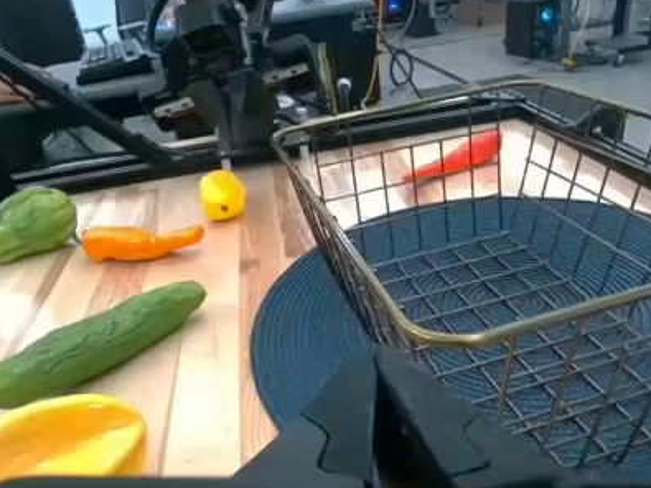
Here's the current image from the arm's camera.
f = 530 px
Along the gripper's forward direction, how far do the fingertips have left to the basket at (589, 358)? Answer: About 193mm.
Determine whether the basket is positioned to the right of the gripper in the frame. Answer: yes
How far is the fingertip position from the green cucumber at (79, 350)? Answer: The fingertips are 307mm from the green cucumber at (79, 350).
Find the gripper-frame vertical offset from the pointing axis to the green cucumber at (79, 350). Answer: The up/down move of the end effector in its own frame that lines it up with the green cucumber at (79, 350) is 116mm down.
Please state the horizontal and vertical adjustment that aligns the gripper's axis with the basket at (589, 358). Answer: The sideways and vertical offset from the gripper's axis to the basket at (589, 358) is 155mm right and 105mm down.
